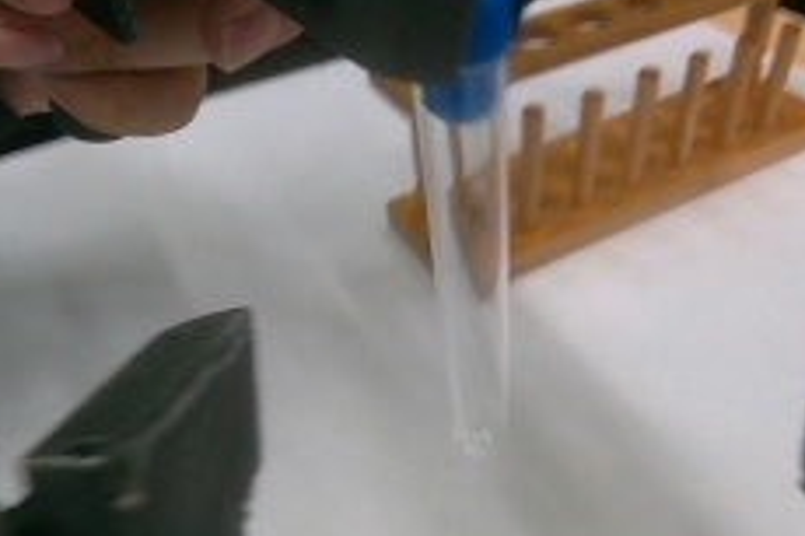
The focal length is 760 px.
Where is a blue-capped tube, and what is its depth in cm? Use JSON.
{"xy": [460, 103], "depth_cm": 11.4}
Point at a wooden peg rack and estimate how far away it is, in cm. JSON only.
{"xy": [642, 159], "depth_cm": 35.7}
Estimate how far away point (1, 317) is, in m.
0.347
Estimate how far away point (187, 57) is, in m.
0.176
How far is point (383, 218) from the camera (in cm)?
38.5
